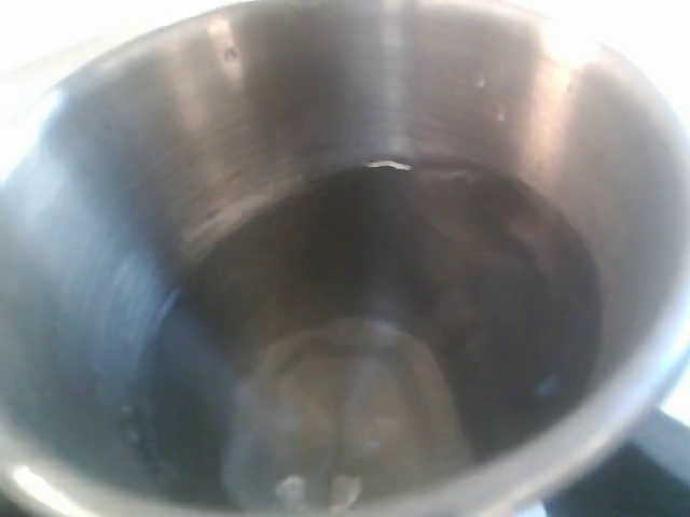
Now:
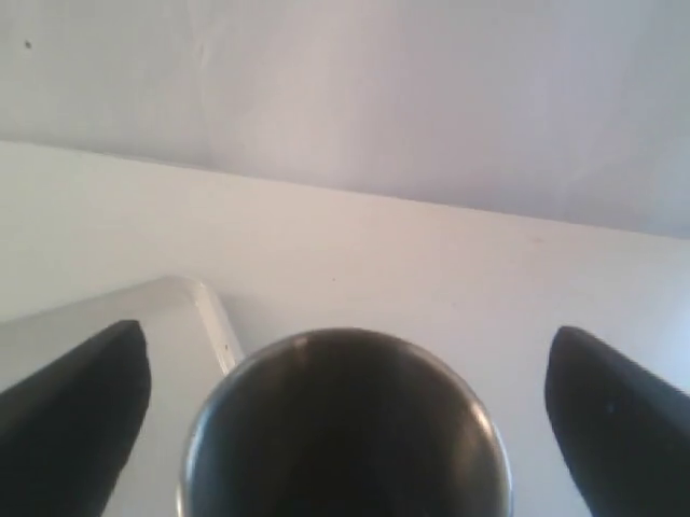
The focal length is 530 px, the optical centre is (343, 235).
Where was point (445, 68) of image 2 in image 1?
out of view
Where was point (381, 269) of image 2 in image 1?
out of view
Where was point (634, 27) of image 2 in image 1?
out of view
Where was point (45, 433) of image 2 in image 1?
on the gripper
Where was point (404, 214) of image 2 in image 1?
out of view
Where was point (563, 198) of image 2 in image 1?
out of view
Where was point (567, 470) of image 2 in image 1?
on the gripper
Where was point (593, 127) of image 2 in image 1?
out of view
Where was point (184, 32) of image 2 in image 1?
out of view
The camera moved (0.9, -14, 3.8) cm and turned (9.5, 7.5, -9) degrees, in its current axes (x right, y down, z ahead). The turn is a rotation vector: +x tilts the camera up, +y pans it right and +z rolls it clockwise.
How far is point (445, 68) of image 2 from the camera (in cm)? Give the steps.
Match in image 1: out of view, so can't triangulate
Depth by eye ≈ 41.3 cm
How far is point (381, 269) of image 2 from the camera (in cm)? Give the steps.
Match in image 1: out of view, so can't triangulate
Depth by eye ≈ 39.2 cm
